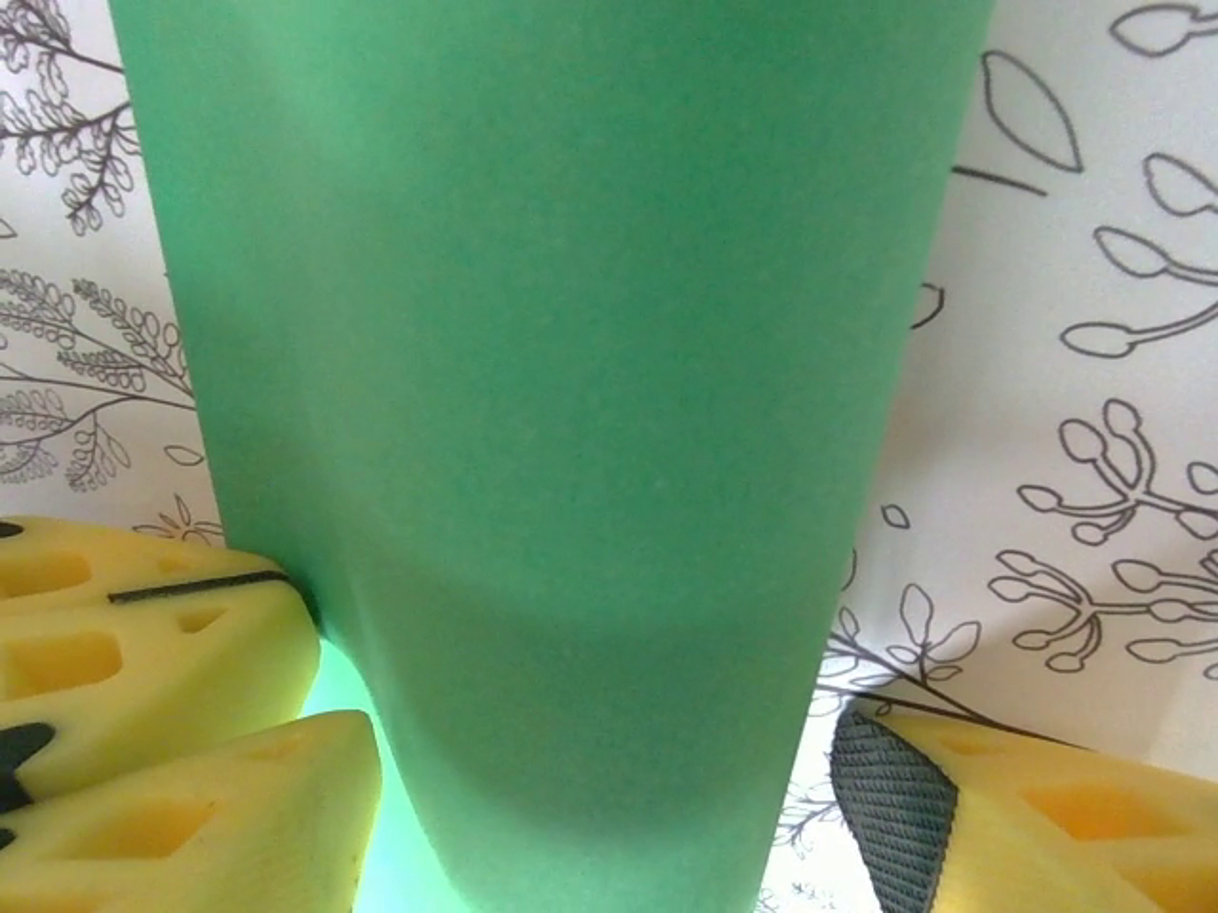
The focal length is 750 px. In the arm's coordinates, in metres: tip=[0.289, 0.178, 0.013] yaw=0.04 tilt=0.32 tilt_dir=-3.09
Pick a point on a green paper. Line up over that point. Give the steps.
Green paper: at (543, 280)
Spot straight below the gripper: (624, 739)
Offset right in the image ≈ -0.004 m
Offset up in the image ≈ 0.058 m
Image right, in the arm's axes = (cos(yaw), sin(yaw)) = (cos(0.04), sin(0.04)) = (0.999, 0.040)
Image up, in the arm's axes = (-sin(yaw), cos(yaw)) = (-0.040, 0.999)
Move = offset right × image right + offset up × image up = -0.004 × (0.999, 0.040) + 0.058 × (-0.040, 0.999) = (-0.006, 0.058) m
Goal = tip + move = (0.289, 0.178) + (-0.006, 0.058) = (0.283, 0.236) m
Distance to move = √((-0.006)² + 0.058²) = 0.058 m
Already lined up (within 0.02 m)? 0.058 ≥ 0.02, so no
